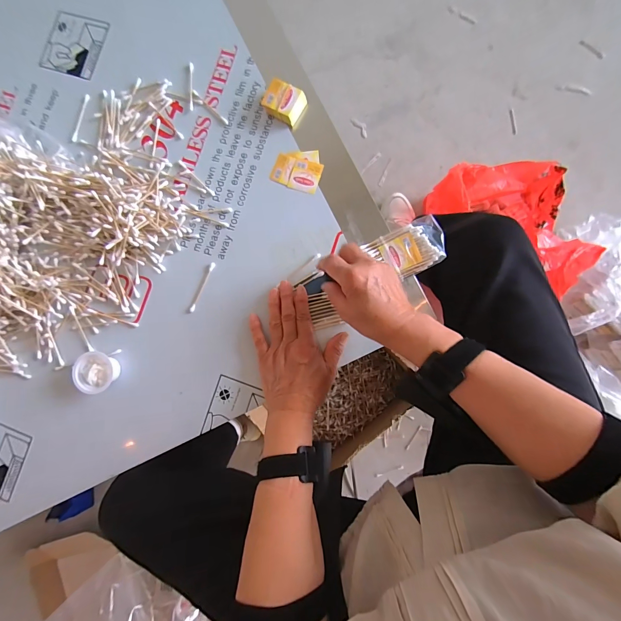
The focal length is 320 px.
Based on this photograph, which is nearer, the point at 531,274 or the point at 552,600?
the point at 552,600

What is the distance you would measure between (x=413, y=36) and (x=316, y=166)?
0.800 m

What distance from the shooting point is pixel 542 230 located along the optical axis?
66.9 centimetres

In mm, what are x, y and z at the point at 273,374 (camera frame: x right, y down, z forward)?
(-46, 79, 388)

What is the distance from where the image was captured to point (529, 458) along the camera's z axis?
253mm

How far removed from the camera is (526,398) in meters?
0.252

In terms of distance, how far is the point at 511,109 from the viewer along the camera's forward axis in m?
0.866

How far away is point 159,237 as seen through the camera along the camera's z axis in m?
0.429

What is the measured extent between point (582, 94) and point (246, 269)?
1060 millimetres

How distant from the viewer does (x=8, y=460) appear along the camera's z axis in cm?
44.3

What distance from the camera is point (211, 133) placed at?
45.0cm

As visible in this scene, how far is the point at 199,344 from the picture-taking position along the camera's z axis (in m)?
0.429

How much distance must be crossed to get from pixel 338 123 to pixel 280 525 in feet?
3.167

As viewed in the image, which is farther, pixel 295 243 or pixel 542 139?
pixel 542 139

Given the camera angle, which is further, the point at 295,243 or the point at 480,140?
the point at 480,140

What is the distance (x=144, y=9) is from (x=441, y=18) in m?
0.853

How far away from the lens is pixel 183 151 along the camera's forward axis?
0.451 meters

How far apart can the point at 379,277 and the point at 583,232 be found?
757 mm

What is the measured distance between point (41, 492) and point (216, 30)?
0.700 m

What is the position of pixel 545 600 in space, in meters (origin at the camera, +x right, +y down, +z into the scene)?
(0.123, 0.152, 0.165)

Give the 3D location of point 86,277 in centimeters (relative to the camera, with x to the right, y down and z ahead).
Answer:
(-31.4, -4.6, 44.2)

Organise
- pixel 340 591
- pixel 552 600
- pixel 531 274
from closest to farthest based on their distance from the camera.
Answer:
pixel 552 600
pixel 340 591
pixel 531 274

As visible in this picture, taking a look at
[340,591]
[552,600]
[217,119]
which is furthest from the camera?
[217,119]
